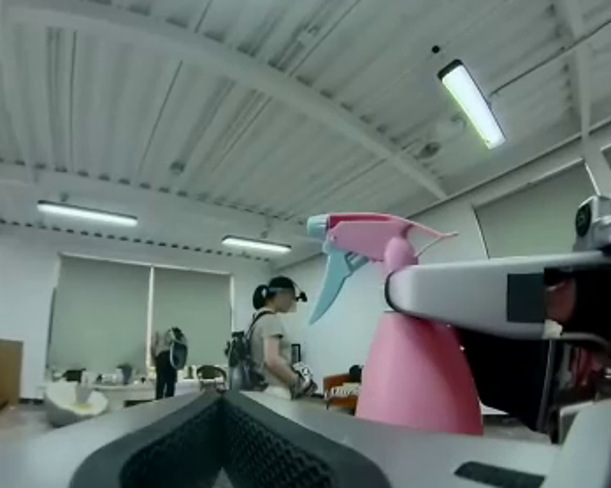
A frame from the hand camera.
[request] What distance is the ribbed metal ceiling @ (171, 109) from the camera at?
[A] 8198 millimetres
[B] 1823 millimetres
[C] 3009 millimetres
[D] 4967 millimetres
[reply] B
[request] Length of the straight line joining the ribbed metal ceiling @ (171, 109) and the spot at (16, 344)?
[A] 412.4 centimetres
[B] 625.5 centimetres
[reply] A
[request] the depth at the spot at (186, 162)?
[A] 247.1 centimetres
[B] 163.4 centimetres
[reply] A
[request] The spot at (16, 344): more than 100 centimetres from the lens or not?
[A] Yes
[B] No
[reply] A
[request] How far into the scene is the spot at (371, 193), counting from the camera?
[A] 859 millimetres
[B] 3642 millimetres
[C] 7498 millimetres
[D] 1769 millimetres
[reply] B
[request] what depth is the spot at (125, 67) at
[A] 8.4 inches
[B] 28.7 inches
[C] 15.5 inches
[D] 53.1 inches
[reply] D
